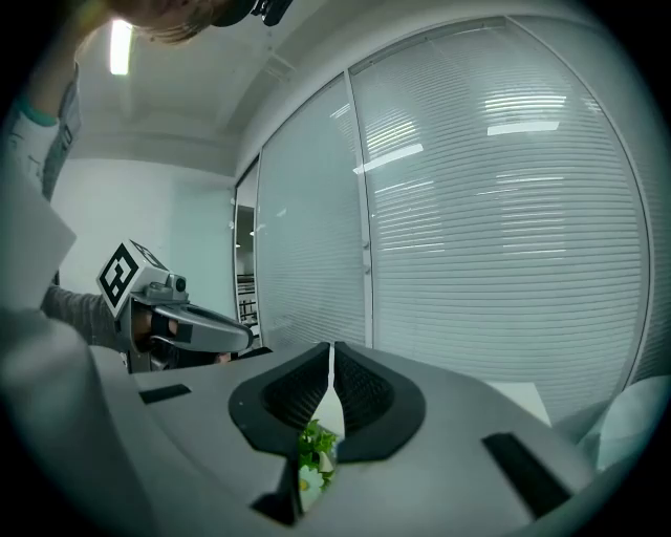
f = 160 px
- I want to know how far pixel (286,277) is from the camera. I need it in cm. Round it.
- That's 102cm.
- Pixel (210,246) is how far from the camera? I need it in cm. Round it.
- 176cm from the camera.
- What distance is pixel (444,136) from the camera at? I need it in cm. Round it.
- Depth: 41cm.
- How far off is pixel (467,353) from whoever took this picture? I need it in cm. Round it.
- About 39cm from the camera.
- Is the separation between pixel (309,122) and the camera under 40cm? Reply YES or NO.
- NO
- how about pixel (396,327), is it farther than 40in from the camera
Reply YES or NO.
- NO
